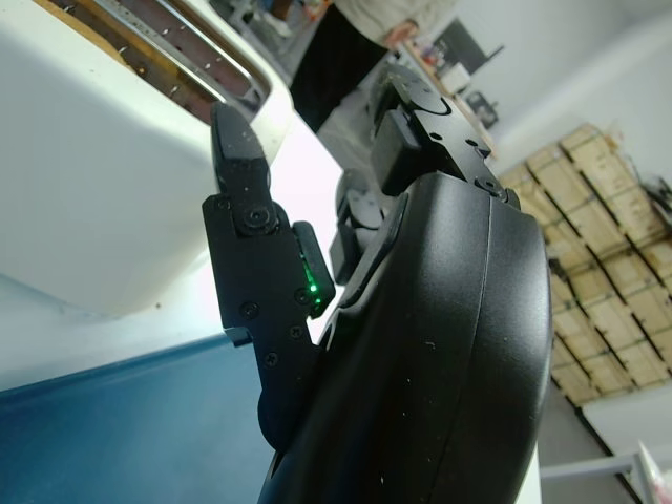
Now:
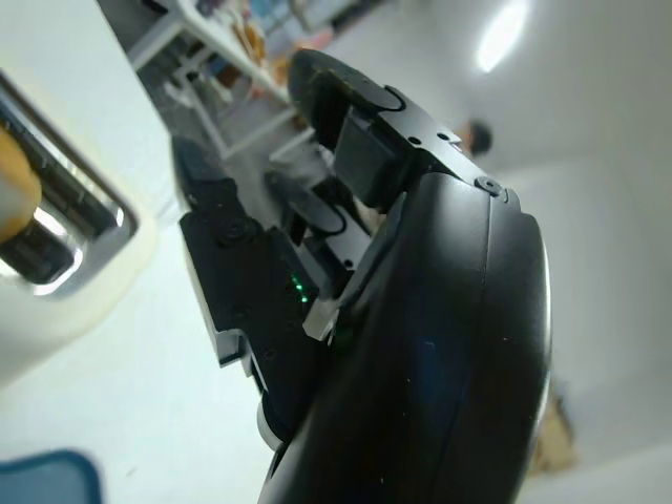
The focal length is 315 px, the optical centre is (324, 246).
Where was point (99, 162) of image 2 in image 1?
[224, 30]
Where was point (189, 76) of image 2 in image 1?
[245, 18]
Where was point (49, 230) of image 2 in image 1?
[208, 90]
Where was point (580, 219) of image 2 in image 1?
out of view
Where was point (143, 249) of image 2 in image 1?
[290, 110]
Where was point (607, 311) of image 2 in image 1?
out of view
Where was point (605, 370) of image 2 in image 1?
out of view
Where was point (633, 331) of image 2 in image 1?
out of view
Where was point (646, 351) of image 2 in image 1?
out of view
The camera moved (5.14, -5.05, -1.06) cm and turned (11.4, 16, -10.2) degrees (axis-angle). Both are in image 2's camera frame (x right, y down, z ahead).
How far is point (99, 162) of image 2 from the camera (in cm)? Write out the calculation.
In image 1: (224, 30)
Lens distortion: small
With the camera's turn undone = (224, 30) rotated by (-11.4, -16, 10.2) degrees = (171, 73)
Parallax in y = 73 - 162 = -89 px
Pixels from centre = 73 - 246 = -173 px
Depth = (focal length × move down - pixels from centre × move ahead) / parallax = (315 × (-5.05) - (-173) × (-1.06)) / (-89) = (-1590.75 - 183.38) / (-89) = -1774.13 / (-89) = 19.9 cm
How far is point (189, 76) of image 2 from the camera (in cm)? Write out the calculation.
In image 1: (245, 18)
Lens distortion: small
With the camera's turn undone = (245, 18) rotated by (-11.4, -16, 10.2) degrees = (196, 70)
Parallax in x = 196 - 189 = 7 px, too small to triangulate
Depth ≈ 268.2 cm
